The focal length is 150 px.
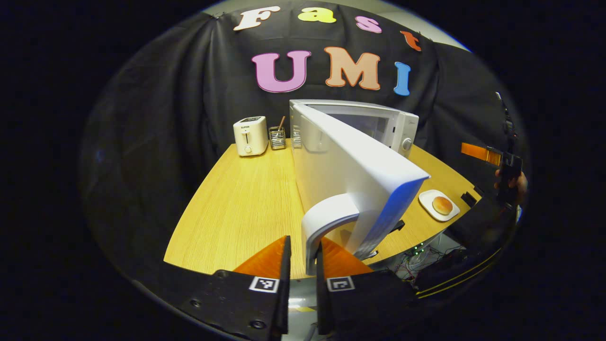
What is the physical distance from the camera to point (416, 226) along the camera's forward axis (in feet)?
0.86

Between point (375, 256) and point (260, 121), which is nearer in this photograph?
point (375, 256)

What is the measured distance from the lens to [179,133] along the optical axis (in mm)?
491

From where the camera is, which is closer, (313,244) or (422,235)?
(313,244)

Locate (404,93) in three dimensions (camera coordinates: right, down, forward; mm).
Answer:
(643, -589, 664)

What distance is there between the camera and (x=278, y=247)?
0.11 meters

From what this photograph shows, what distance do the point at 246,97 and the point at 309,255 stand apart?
0.81m

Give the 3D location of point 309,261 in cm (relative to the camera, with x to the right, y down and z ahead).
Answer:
(0.7, 9.4, 12.3)

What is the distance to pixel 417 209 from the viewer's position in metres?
0.31

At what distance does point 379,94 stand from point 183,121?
104.7 centimetres

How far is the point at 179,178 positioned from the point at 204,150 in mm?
266

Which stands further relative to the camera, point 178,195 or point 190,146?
point 190,146

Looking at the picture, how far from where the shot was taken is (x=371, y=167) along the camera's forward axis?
84 mm

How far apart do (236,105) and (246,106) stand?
0.192ft

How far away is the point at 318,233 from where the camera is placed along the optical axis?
99mm

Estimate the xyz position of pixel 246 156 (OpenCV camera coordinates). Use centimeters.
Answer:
(-23.2, -8.5, 59.2)

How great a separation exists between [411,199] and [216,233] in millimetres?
334

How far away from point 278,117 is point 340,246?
2.512 ft

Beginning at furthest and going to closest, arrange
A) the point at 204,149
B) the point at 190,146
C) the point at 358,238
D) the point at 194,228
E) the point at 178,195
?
the point at 204,149 > the point at 190,146 > the point at 178,195 > the point at 194,228 > the point at 358,238

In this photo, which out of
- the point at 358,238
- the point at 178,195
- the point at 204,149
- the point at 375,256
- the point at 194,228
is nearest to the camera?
the point at 358,238

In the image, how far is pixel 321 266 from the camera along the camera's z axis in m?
0.09

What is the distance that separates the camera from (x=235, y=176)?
0.46m

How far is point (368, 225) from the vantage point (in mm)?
89
